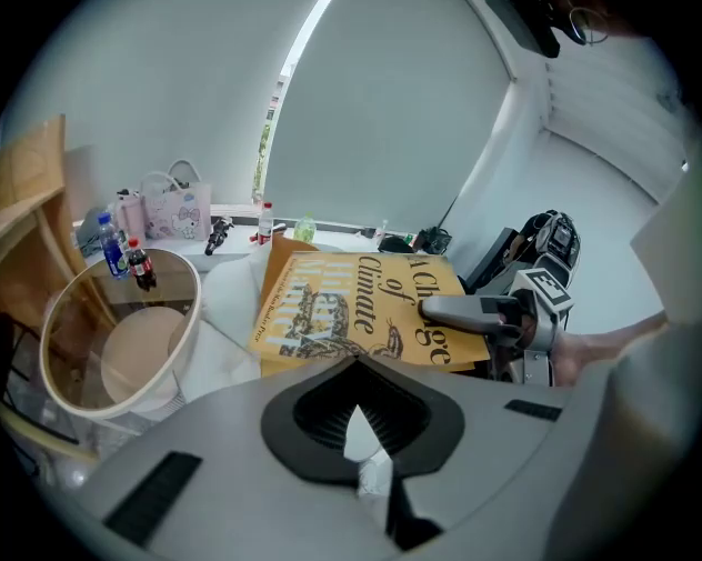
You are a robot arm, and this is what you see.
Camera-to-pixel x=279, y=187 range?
2.3 ft
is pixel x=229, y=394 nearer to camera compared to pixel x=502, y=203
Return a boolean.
true
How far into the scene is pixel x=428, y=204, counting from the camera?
4.3 ft
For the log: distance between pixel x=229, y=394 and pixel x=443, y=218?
6.5 ft
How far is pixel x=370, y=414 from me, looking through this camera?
0.3 ft
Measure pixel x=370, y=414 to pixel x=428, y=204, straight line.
5.1 ft
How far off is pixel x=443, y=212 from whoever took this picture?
4.9 ft
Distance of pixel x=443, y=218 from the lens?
5.2 ft
